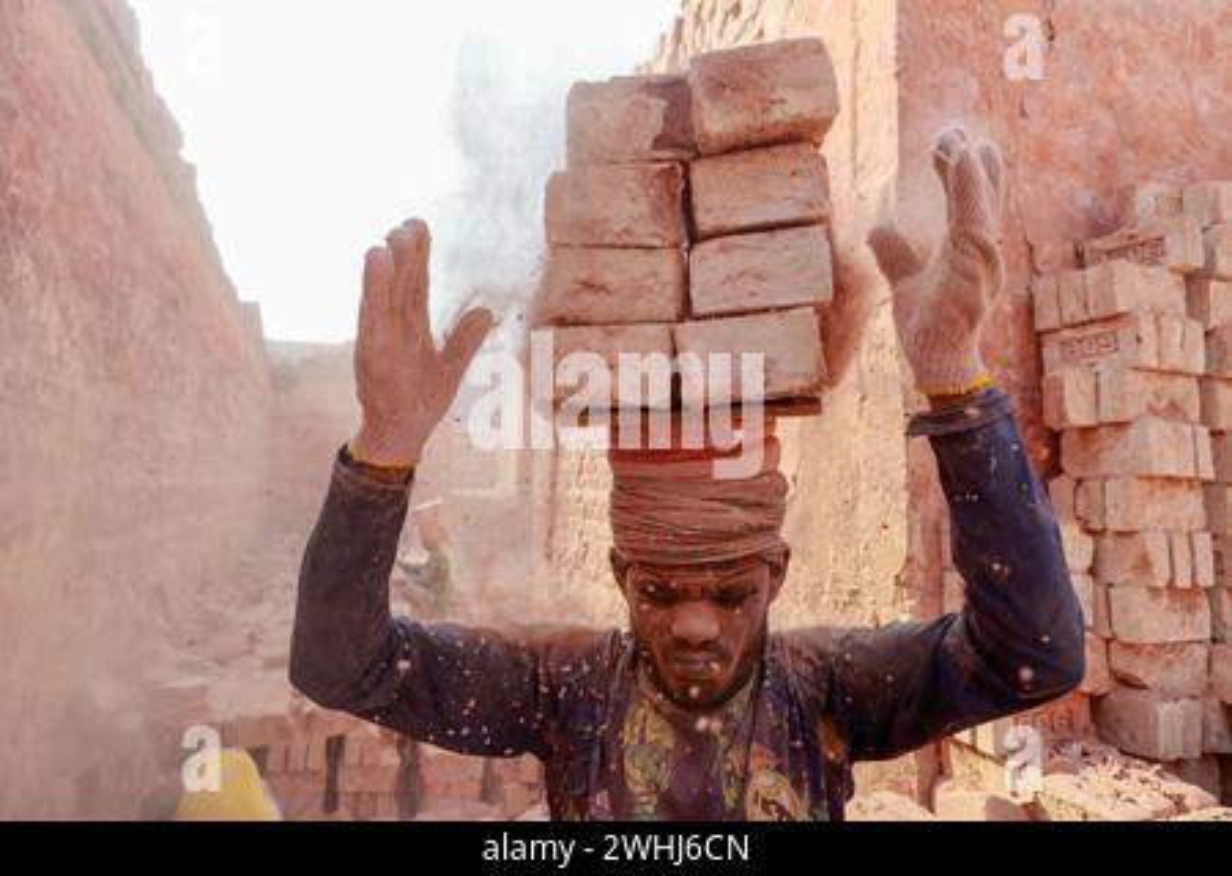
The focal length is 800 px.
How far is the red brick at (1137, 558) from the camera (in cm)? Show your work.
Edges: (1094, 560), (1170, 560)
Physical size ≈ 39.7 cm
Size in pixels = 1170 − 1094 = 76 px
Distance from the camera = focal length × physical size / size in pixels = 800 × 39.7 / 76 = 417.9 cm
